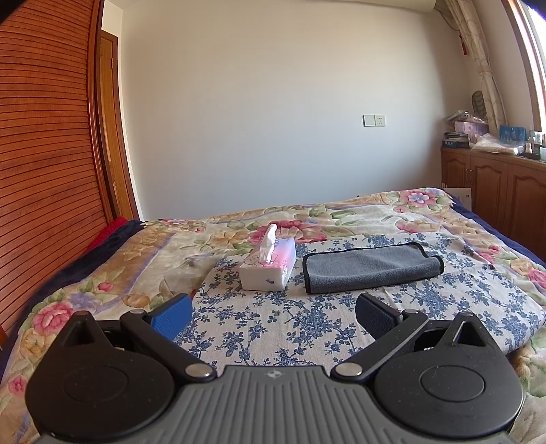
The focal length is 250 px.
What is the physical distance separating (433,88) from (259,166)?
1518 millimetres

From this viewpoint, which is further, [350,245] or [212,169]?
[212,169]

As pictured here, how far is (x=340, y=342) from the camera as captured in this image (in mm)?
330

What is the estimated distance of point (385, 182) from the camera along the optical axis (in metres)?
1.74

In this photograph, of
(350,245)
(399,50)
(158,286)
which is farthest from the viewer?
(399,50)

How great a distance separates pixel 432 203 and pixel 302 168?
1.00 metres

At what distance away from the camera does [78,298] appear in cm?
46.2

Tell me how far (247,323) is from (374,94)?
1783 mm

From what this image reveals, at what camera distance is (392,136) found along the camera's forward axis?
1615 millimetres

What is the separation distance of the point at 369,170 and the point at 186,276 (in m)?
1.53

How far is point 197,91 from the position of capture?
1556 mm

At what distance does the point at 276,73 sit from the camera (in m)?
1.51

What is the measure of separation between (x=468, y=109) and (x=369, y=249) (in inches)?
76.56

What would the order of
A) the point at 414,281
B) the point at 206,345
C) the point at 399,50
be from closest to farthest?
the point at 206,345
the point at 414,281
the point at 399,50

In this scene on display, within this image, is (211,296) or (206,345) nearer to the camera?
(206,345)

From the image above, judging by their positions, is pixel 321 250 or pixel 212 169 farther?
pixel 212 169

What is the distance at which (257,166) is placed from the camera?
1.74 meters

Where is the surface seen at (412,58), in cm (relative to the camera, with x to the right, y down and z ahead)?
(104.9, -136.8, 137.7)

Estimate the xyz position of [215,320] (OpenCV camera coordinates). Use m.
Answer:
(-0.104, 0.146, 0.417)

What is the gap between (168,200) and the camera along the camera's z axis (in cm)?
185.4

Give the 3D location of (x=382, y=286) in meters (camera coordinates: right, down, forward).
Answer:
(0.203, 0.095, 0.446)

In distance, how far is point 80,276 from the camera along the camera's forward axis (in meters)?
0.55

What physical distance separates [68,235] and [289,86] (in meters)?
1.58
